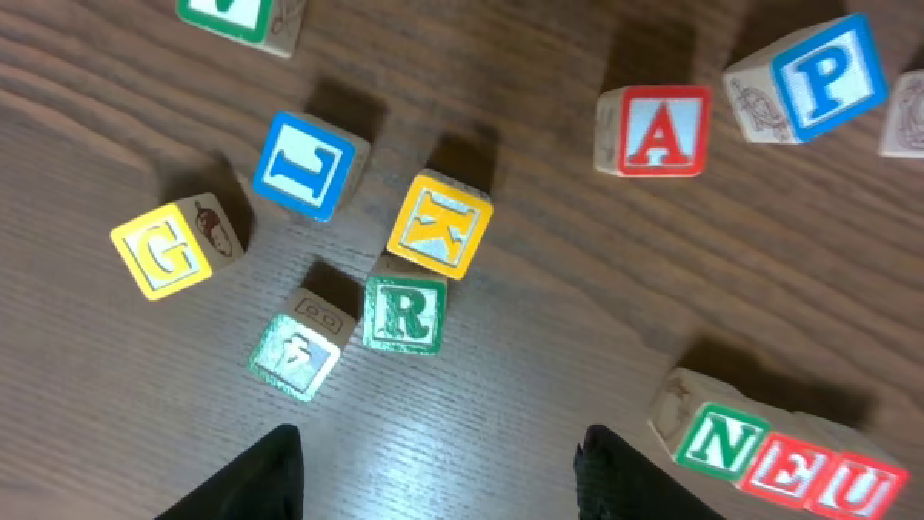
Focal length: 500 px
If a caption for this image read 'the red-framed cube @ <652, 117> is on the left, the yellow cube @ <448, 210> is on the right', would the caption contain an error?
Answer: Yes.
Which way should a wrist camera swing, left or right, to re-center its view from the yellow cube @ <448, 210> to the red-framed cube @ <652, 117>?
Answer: Right.
